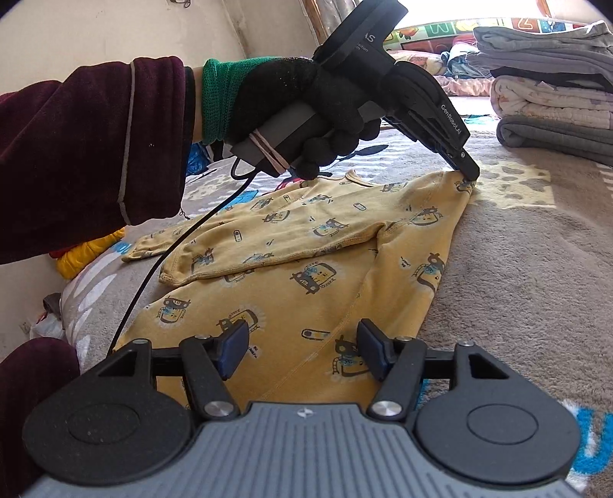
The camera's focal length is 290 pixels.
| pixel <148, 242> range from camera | 41.2 cm |
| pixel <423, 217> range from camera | 21.0 cm |
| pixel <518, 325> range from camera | 11.4 cm |
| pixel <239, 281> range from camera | 22.9 cm |
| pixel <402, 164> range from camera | 35.3 cm |
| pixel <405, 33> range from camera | 115.5 cm |
